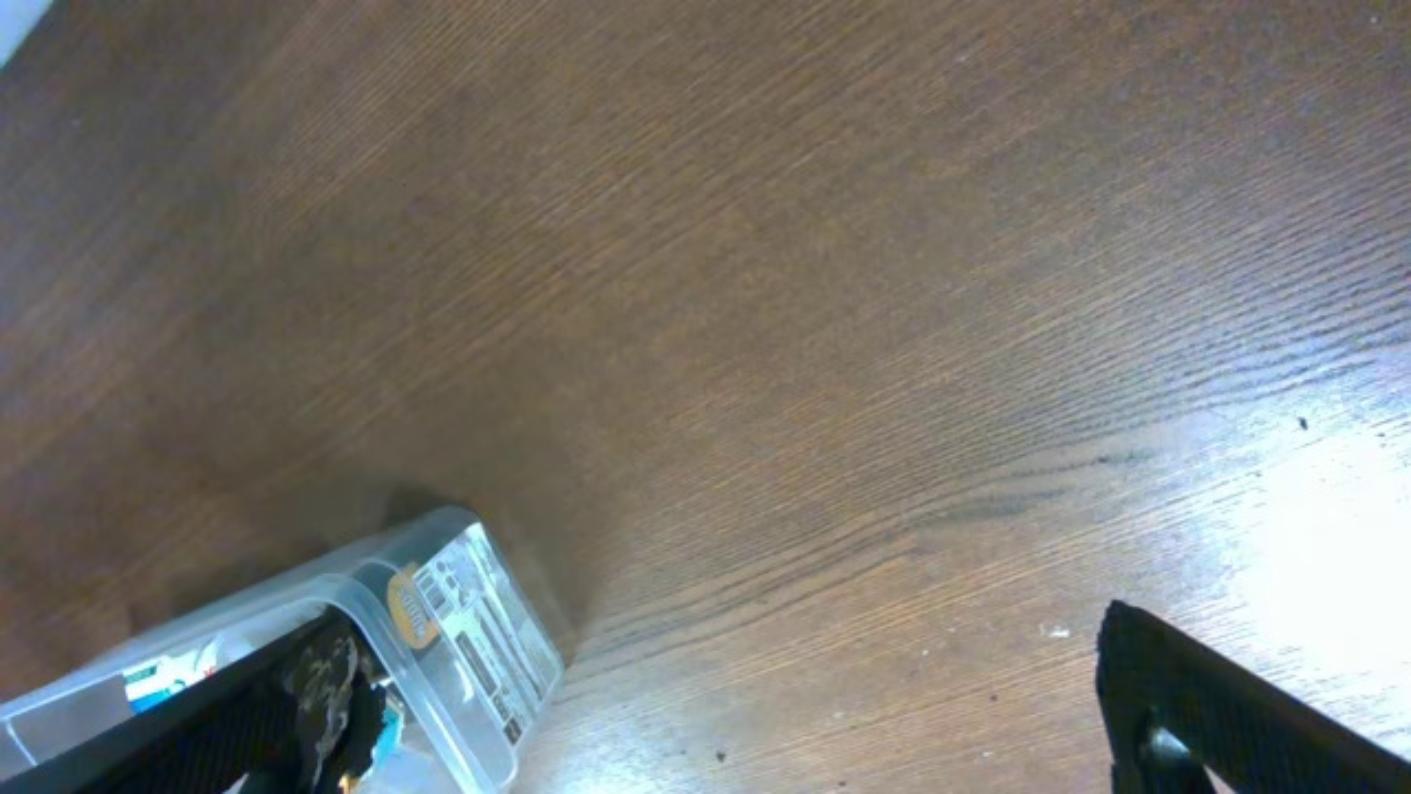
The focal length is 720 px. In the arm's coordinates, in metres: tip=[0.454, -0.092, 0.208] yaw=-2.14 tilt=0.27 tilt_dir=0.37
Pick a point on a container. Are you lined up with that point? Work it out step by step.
Container: pixel (419, 581)
Where the gripper would land: (817, 345)
Error right in the image ≈ -0.152 m
Error up in the image ≈ -0.093 m
Image right, in the arm's axes = (cos(yaw), sin(yaw)) = (cos(-2.14), sin(-2.14)) = (-0.539, -0.842)
Image up, in the arm's axes = (-sin(yaw), cos(yaw)) = (0.842, -0.539)
Move = error right * image right + error up * image up = -0.152 * (-0.539, -0.842) + (-0.093) * (0.842, -0.539) = (0.004, 0.178) m
Goal = tip + move = (0.454, -0.092) + (0.004, 0.178) = (0.458, 0.086) m
Length of the move = sqrt(0.004^2 + 0.178^2) = 0.178 m
Lined up (within 0.02 m)? 0.178 >= 0.02, so no
